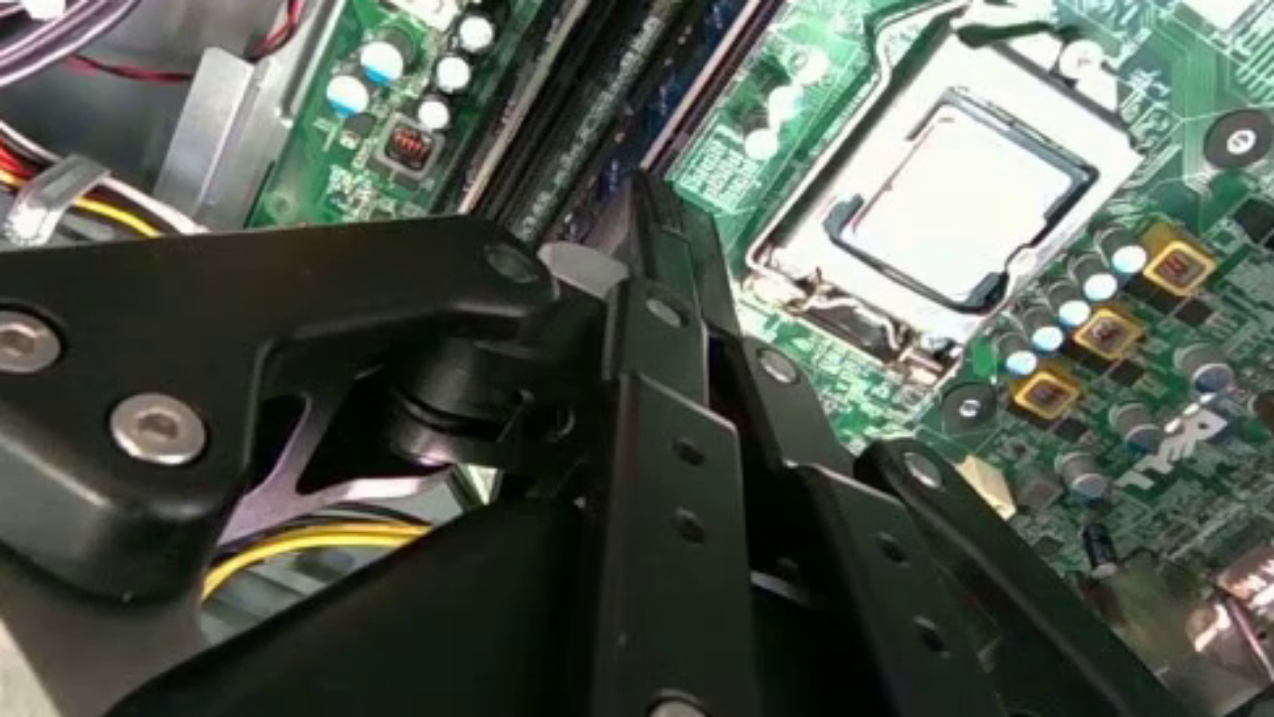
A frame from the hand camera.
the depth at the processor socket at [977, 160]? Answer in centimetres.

19.2 centimetres

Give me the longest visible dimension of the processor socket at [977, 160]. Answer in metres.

0.071 metres

